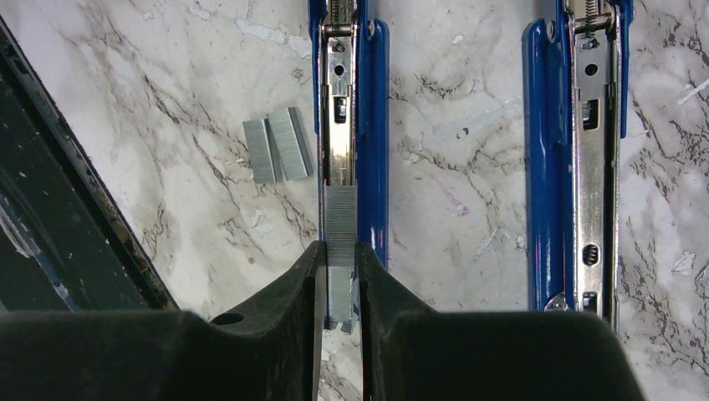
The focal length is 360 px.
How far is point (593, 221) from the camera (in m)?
0.140
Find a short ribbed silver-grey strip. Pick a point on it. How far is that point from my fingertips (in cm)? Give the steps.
Where the fingertips would meet: pixel (343, 248), depth ≈ 14.9 cm
Short ribbed silver-grey strip: pixel (284, 123), depth ≈ 17.7 cm
Ahead = object depth − fingertip depth = 17.7 − 14.9 = 2.8 cm
Right of the fingertips ≈ -3.0 cm
Down from the fingertips ≈ -5.8 cm
Straight-line distance = √(ahead² + right² + down²) = √(2.8² + (-3.0)² + (-5.8)²) = 7.1 cm
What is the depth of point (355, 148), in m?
0.152
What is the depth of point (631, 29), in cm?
14.1
